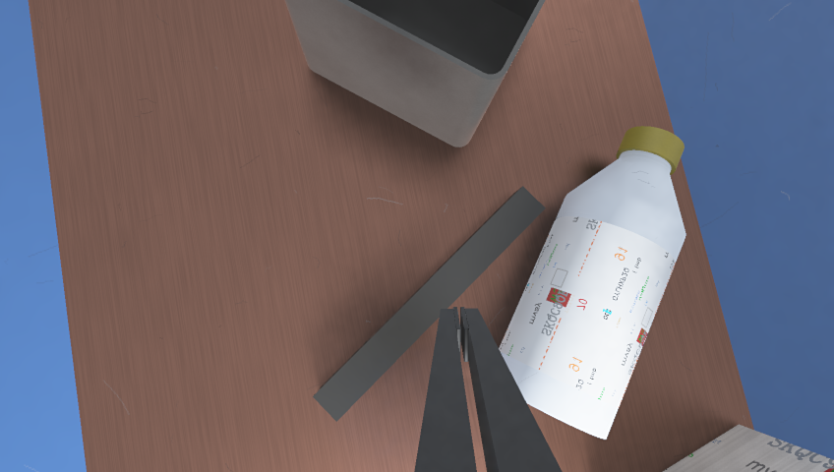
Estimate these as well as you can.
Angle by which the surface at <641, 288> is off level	18°
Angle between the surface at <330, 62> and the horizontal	90°
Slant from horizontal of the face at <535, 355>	43°
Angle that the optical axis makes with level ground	82°
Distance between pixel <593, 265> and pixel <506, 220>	0.055 m
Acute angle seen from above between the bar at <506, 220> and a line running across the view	45°
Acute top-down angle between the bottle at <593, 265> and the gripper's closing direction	64°
